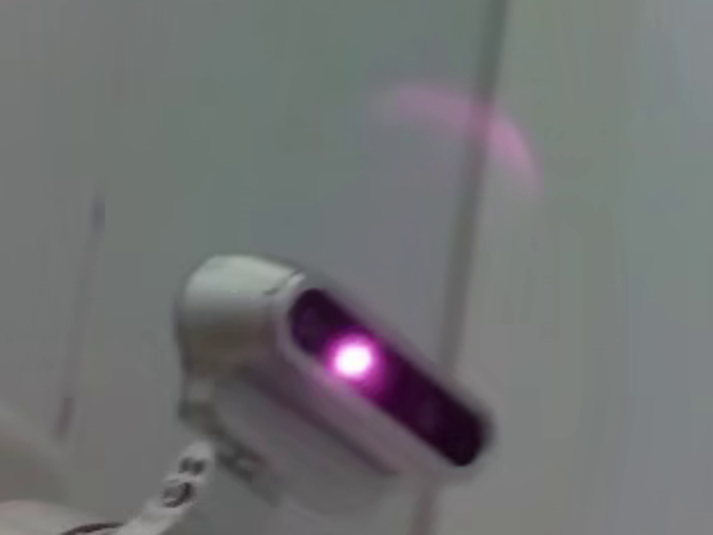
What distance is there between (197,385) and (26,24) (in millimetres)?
713

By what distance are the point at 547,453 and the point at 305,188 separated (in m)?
0.30

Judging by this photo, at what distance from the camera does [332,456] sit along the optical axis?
15.27 inches

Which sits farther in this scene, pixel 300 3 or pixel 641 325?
pixel 300 3

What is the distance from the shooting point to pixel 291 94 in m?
1.06

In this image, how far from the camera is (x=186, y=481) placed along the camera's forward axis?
1.253ft

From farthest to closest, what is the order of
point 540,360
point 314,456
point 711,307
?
point 540,360 → point 711,307 → point 314,456

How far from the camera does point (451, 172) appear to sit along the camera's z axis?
1085 mm

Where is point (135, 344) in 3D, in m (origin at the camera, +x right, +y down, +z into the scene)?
(-0.163, 0.057, 1.037)

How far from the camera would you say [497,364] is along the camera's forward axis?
1.00m

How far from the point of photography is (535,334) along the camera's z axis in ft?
3.08

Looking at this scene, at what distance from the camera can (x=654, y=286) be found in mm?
780

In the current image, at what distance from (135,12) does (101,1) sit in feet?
0.09

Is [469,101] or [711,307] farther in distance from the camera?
[469,101]

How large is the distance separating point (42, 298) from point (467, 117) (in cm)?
35.3

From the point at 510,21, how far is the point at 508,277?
0.681ft

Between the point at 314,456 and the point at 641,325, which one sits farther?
the point at 641,325

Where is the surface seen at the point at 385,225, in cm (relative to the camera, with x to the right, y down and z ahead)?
(2.2, -3.3, 107.5)

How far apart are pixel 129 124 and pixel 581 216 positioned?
1.176 ft

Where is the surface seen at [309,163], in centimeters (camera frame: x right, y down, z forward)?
(-3.6, -8.0, 106.5)

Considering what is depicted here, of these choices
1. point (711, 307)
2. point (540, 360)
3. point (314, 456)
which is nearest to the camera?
point (314, 456)

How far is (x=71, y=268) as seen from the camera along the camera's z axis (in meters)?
1.03

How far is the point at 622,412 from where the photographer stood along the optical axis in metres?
0.80
